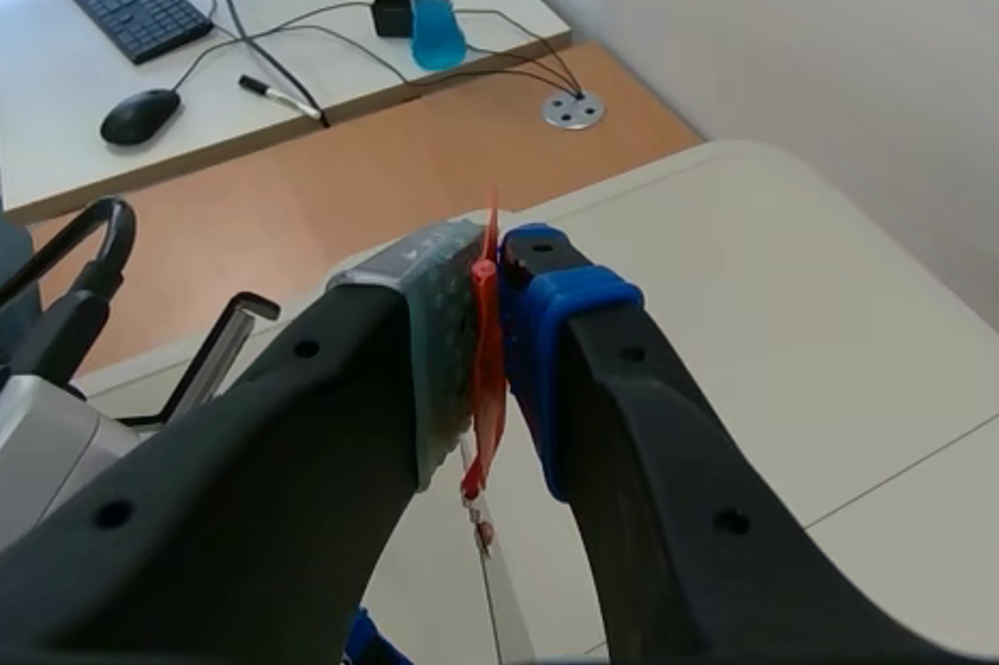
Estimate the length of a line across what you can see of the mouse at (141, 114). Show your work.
Real size ≈ 8.6 cm
Opposite edges: (114, 142), (166, 91)
Size in the image = sqrt((166 - 114)^2 + (142 - 91)^2) = 73 px
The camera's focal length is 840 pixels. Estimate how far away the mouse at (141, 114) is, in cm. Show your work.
Depth = focal length * real size / size in the image = 840 * 8.6 / 73 = 99.0 cm
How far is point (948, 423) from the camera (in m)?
0.451
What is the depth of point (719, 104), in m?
0.909
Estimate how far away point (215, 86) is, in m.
1.029
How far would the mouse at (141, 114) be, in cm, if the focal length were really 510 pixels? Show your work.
Depth = focal length * real size / size in the image = 510 * 8.6 / 73 = 60.1 cm
